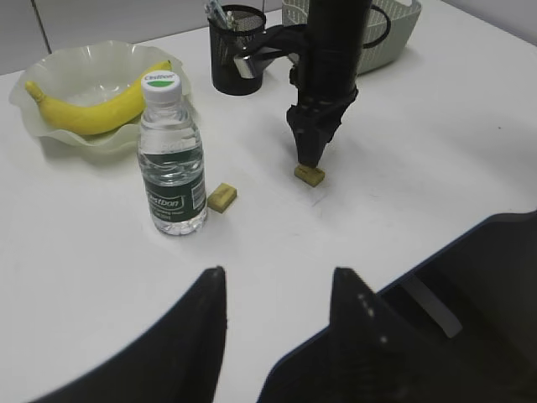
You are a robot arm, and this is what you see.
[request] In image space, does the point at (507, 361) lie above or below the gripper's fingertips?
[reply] In the camera image, the point at (507, 361) is below the gripper's fingertips.
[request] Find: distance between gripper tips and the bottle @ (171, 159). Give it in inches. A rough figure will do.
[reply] The gap from the gripper tips to the bottle @ (171, 159) is around 10 inches.
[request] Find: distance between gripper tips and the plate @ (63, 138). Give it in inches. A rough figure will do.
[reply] The gap from the gripper tips to the plate @ (63, 138) is around 17 inches.
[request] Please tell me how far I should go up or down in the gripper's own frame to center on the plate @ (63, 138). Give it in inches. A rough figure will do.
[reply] For the arm to point straight at the plate @ (63, 138), its up/down shift in the end effector's frame is 2 inches down.
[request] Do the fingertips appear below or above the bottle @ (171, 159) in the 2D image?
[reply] The fingertips appear below the bottle @ (171, 159) in the 2D image.
